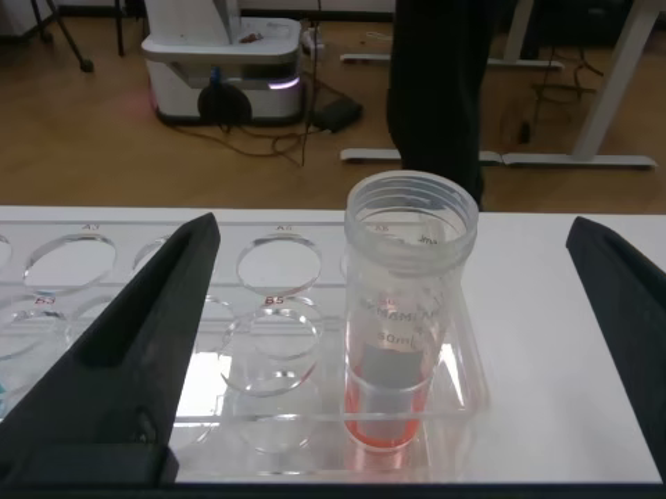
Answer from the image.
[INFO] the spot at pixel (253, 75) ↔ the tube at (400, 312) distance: 177 cm.
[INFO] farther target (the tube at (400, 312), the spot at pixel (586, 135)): The spot at pixel (586, 135).
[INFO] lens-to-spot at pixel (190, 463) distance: 17 cm.
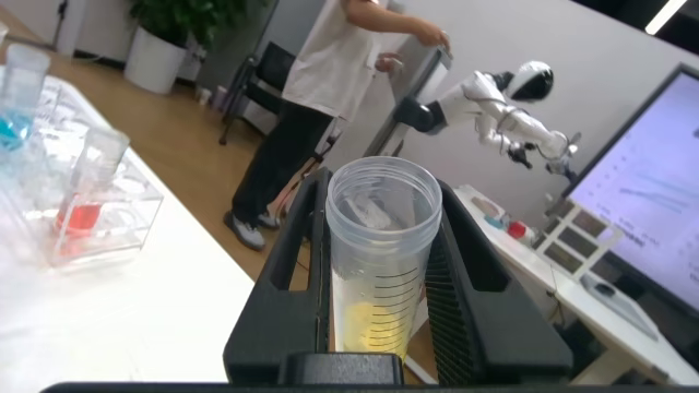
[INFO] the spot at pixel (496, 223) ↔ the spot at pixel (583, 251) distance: 38 cm.
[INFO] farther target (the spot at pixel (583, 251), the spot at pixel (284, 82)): The spot at pixel (284, 82).
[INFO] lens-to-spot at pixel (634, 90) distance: 246 cm.
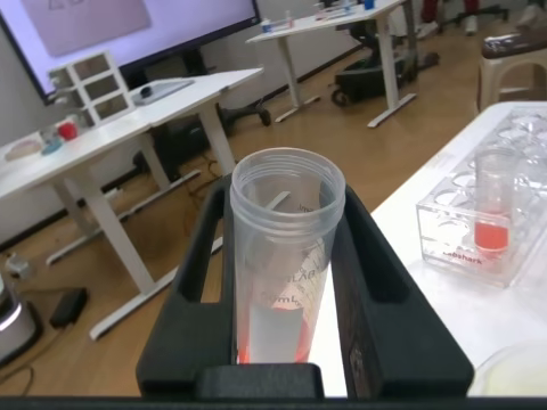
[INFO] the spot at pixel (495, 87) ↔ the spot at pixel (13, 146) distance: 241 cm.
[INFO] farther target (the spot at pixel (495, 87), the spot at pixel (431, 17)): The spot at pixel (431, 17).
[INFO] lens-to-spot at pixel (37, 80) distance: 219 cm.
